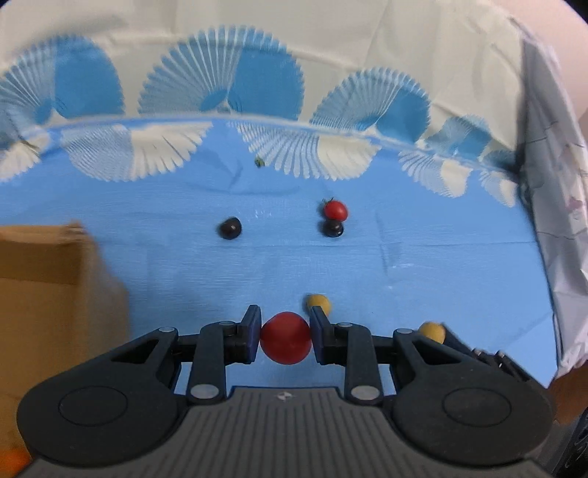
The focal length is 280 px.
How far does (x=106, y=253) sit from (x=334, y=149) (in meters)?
0.387

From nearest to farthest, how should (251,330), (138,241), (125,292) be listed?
(251,330) → (125,292) → (138,241)

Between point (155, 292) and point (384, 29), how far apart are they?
529 mm

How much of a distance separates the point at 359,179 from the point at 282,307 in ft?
0.839

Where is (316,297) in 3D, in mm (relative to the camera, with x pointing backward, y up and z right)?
(-304, -58, 33)

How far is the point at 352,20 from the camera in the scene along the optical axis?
1.057ft

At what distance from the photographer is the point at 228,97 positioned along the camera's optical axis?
38.9cm

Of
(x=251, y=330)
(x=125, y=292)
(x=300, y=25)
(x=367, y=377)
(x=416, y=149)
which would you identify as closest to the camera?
(x=367, y=377)

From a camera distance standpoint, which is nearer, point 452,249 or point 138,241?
point 138,241

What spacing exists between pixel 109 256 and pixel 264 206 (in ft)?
0.691

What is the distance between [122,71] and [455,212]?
649 mm

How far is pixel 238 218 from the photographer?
343 millimetres

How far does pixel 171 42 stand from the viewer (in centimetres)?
28.7

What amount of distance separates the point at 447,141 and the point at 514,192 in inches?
13.45

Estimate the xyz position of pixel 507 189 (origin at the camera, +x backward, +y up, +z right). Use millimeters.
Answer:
(-623, 172, 676)

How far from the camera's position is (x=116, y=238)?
28.8 cm

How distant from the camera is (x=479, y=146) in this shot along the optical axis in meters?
0.605

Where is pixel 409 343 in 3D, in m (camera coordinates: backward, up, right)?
(-0.086, -0.035, 0.044)

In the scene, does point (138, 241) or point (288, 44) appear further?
point (288, 44)

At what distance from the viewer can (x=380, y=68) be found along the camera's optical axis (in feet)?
1.309

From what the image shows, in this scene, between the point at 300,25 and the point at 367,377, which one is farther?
the point at 300,25

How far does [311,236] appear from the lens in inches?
14.12

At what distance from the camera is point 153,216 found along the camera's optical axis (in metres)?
0.313
